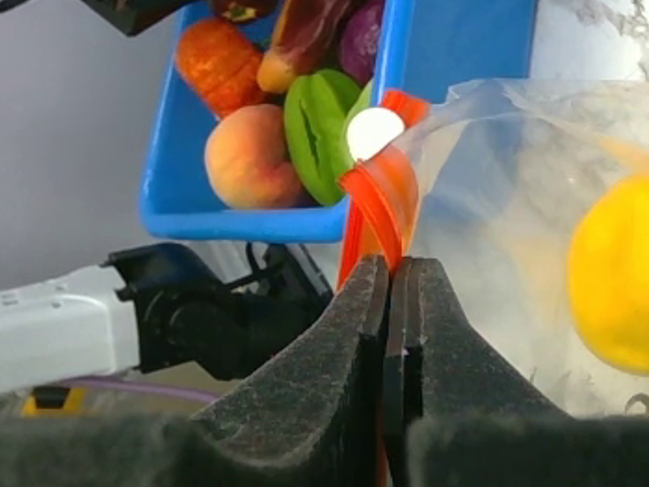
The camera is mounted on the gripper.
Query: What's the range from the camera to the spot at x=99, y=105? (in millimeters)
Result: 776
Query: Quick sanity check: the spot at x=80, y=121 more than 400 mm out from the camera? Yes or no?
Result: Yes
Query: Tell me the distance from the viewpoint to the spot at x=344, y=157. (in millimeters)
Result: 506
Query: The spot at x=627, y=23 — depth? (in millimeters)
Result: 425
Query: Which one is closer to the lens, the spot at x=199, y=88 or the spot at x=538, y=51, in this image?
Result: spot at x=538, y=51
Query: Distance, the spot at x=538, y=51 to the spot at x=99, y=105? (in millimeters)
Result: 450
